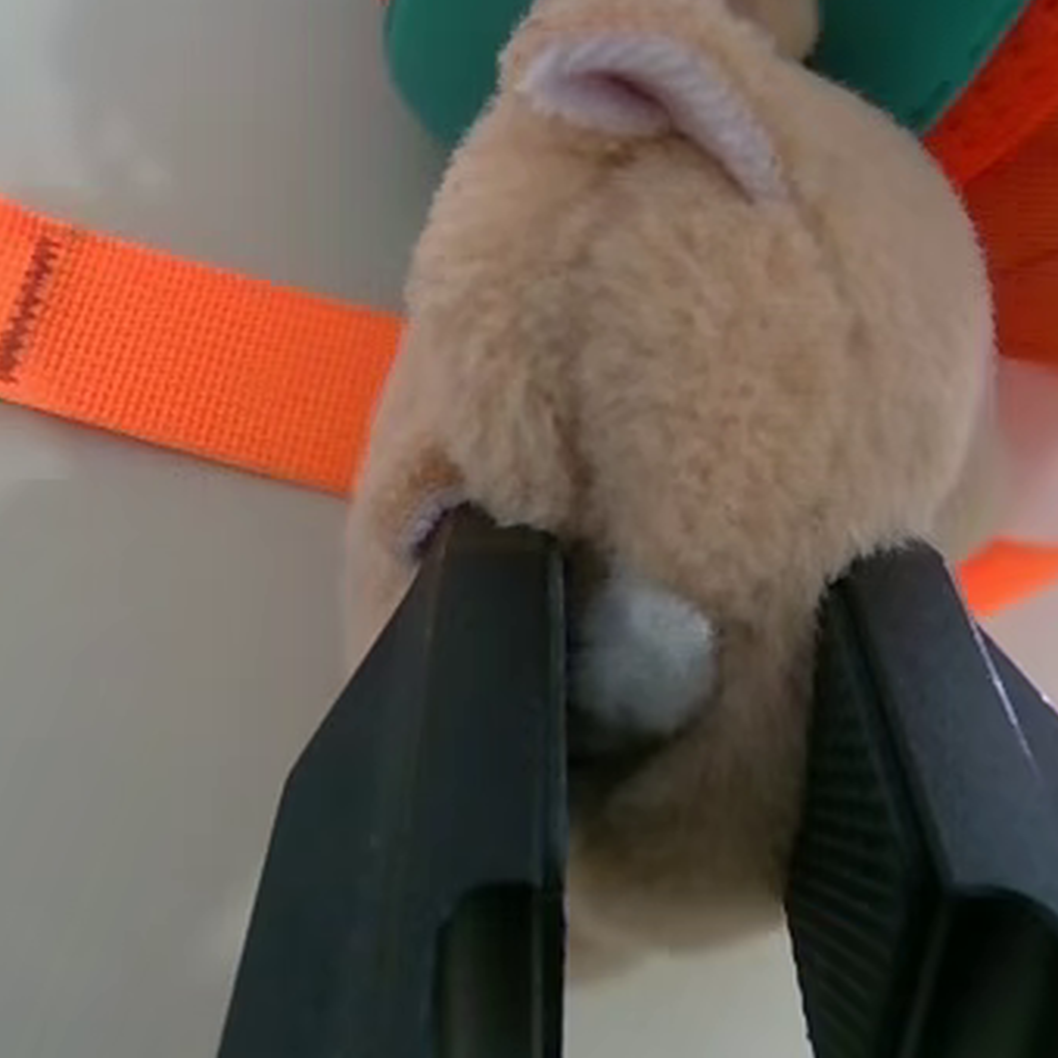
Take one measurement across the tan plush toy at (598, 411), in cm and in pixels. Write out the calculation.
True span ~ 3.4 cm
Edge pixels: (409, 312), (869, 553)
Span in the image = sqrt((869 - 409)**2 + (553 - 312)**2) = 519 px
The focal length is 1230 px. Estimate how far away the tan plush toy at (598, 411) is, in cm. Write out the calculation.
Distance from the camera = focal length * true span / span in the image = 1230 * 3.4 / 519 = 8.1 cm
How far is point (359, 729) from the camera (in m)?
0.068
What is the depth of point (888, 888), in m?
0.063
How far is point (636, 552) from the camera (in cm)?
7.6
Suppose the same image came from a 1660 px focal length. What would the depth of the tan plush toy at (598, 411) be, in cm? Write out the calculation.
Distance from the camera = focal length * true span / span in the image = 1660 * 3.4 / 519 = 10.9 cm
